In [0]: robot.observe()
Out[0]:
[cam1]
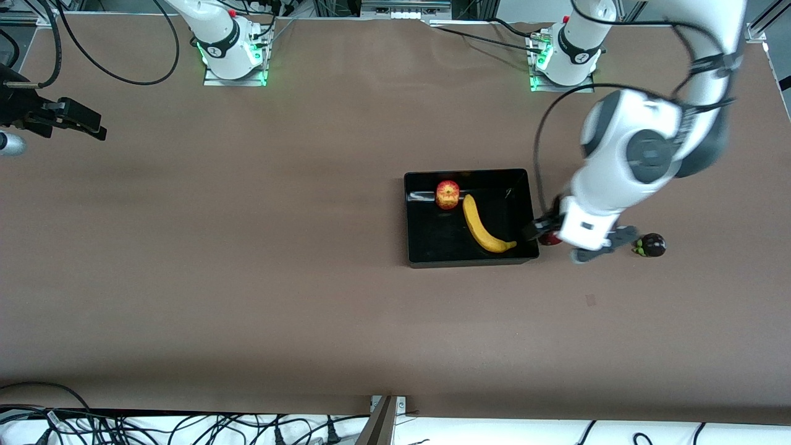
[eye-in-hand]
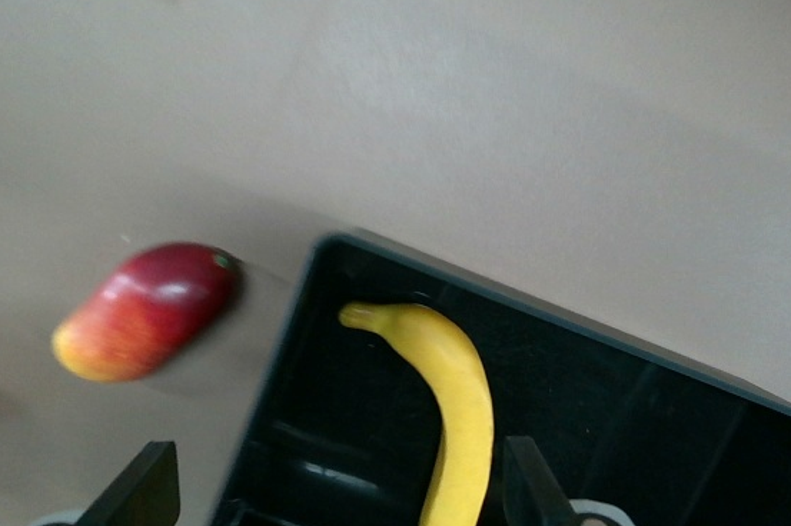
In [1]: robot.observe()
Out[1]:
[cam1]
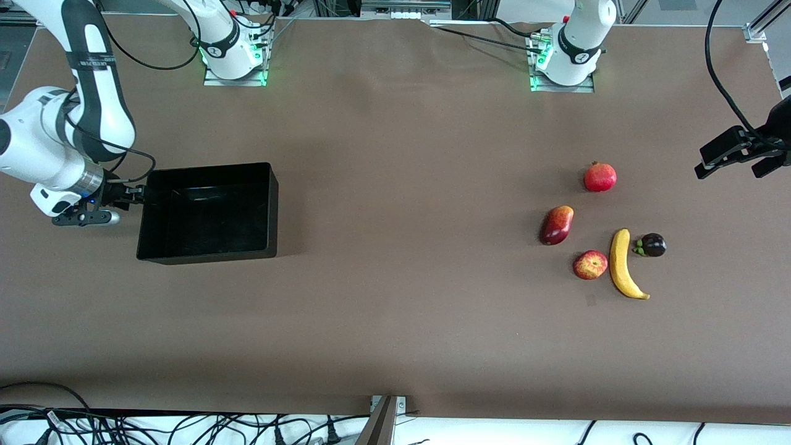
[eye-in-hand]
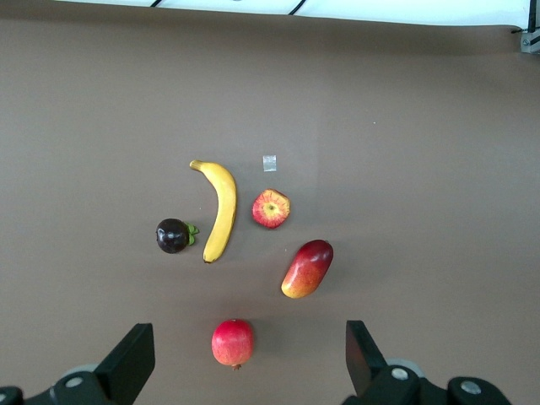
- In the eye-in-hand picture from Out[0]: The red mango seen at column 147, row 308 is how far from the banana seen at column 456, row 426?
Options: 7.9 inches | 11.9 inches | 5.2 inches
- 7.9 inches
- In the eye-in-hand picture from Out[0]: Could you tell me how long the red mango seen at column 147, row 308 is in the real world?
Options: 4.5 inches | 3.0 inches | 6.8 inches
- 4.5 inches
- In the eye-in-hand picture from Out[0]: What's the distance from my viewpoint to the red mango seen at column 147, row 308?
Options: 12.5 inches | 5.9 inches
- 12.5 inches
